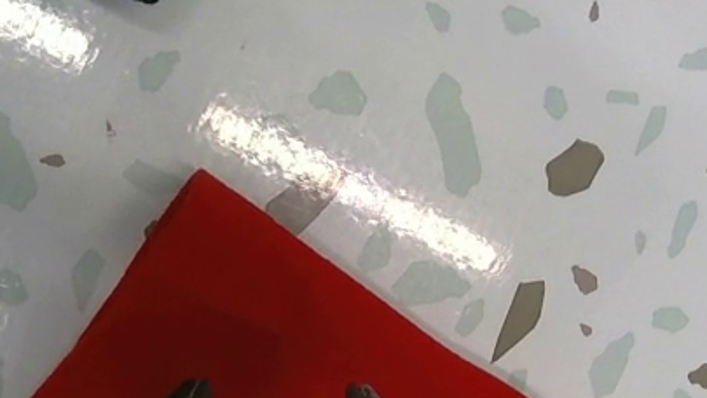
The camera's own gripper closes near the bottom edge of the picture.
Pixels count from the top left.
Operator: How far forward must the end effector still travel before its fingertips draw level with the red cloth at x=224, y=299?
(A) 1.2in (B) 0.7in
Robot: A
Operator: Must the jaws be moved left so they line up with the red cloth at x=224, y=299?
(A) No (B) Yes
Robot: B
